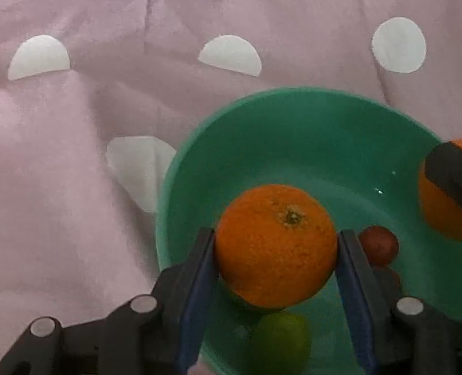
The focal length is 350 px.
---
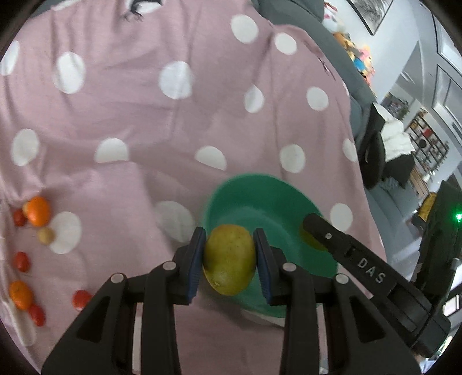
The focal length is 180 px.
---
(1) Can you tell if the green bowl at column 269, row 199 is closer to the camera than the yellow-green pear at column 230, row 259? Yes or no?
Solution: no
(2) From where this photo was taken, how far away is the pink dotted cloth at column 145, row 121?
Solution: approx. 279 mm
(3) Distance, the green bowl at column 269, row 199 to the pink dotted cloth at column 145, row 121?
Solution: approx. 258 mm
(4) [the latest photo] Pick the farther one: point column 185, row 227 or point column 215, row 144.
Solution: point column 215, row 144
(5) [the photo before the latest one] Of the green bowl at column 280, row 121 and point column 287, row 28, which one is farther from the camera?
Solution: point column 287, row 28
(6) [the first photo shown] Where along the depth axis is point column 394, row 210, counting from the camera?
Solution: approx. 250 mm
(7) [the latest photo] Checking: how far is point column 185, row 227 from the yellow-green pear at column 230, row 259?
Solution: approx. 167 mm
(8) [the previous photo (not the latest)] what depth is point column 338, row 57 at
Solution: approx. 361 mm
